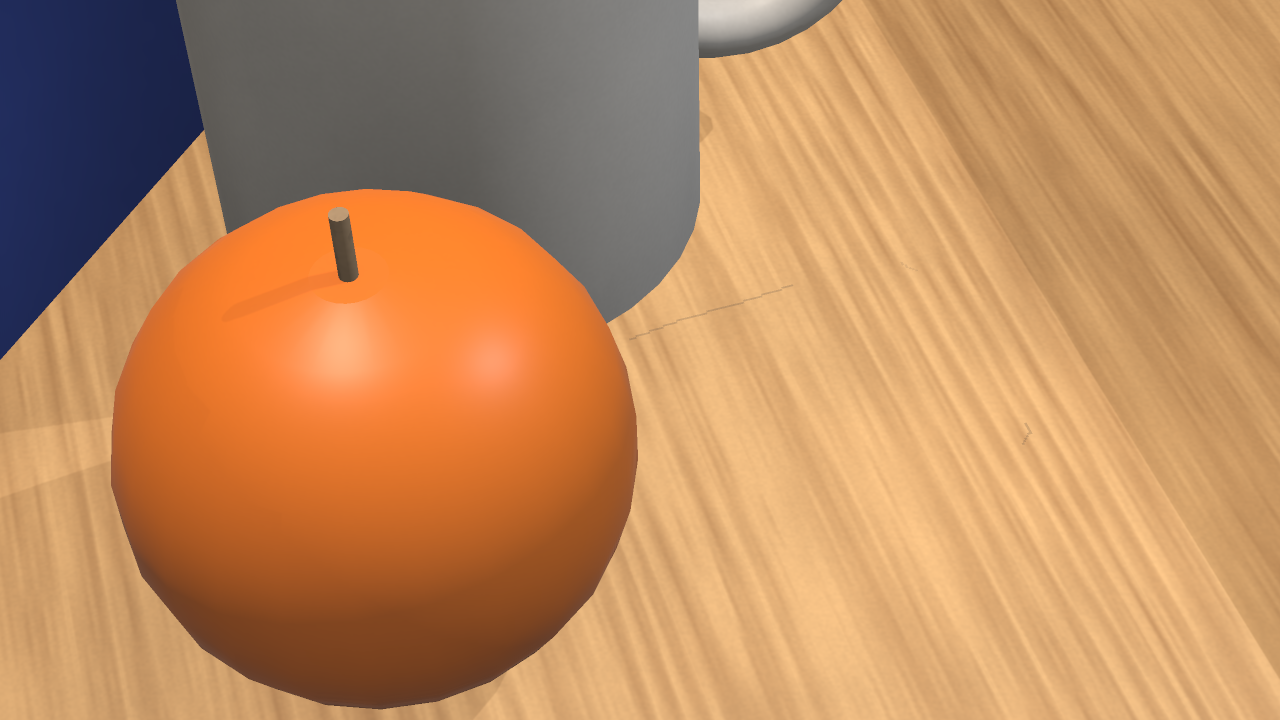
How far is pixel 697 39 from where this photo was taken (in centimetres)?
35.2

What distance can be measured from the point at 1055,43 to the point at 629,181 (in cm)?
10.2

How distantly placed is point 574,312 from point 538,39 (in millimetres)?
45

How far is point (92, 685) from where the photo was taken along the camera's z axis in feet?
1.03

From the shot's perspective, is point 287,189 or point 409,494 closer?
point 409,494

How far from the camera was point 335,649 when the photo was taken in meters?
0.28

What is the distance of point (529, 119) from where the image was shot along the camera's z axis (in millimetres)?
321

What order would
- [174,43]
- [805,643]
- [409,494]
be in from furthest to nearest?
[174,43]
[805,643]
[409,494]

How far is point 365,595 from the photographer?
0.887 ft

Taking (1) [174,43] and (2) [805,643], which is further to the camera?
(1) [174,43]

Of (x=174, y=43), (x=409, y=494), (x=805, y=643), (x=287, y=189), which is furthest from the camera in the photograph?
(x=174, y=43)

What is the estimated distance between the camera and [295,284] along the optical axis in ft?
0.91

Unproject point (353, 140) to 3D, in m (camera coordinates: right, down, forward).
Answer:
(-0.041, -0.031, 0.322)

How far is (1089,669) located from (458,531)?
0.313 feet

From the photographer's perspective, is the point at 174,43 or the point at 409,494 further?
the point at 174,43

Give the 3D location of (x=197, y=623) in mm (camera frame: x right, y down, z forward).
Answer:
(-55, 33, 283)

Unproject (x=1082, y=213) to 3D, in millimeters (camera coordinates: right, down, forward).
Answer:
(73, -24, 374)

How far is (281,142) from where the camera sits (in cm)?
32.9

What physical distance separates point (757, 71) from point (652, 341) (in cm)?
6.8

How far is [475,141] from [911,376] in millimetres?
79

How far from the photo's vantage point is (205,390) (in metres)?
0.27

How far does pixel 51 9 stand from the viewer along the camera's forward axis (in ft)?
1.12

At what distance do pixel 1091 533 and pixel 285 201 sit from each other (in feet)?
0.42
